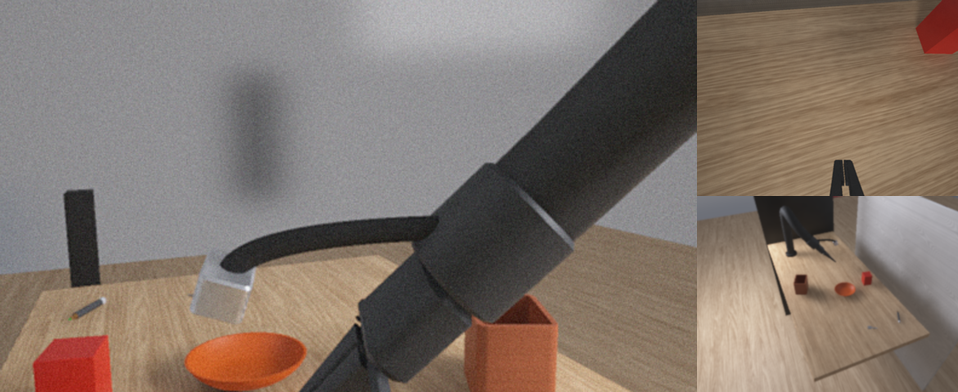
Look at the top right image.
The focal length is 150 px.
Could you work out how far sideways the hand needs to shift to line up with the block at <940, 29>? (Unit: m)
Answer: From here, 0.143 m right.
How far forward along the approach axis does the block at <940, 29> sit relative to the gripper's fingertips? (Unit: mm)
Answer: About 152 mm along the axis.
